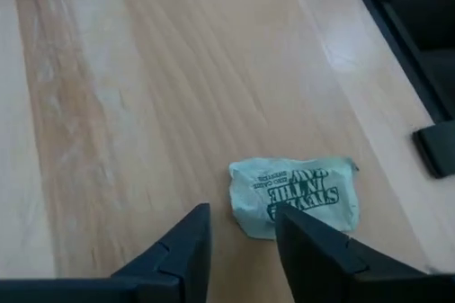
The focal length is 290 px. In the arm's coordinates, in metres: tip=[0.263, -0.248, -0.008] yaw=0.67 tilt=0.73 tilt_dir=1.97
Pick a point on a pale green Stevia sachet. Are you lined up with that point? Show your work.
Pale green Stevia sachet: pixel (294, 196)
Spot straight below the gripper: (240, 212)
Offset right in the picture ≈ 0.019 m
Offset up in the picture ≈ 0.005 m
Picture right, in the arm's axes = (cos(yaw), sin(yaw)) = (cos(0.67), sin(0.67)) = (0.784, 0.621)
Picture up, in the arm's axes = (-sin(yaw), cos(yaw)) = (-0.621, 0.784)
Move = offset right * picture right + offset up * picture up = 0.019 * (0.784, 0.621) + 0.005 * (-0.621, 0.784) = (0.012, 0.016) m
Goal = tip + move = (0.263, -0.248) + (0.012, 0.016) = (0.275, -0.232) m
Length of the move = sqrt(0.012^2 + 0.016^2) = 0.02000 m
Lined up (within 0.02 m)? 0.02000 >= 0.02, so no
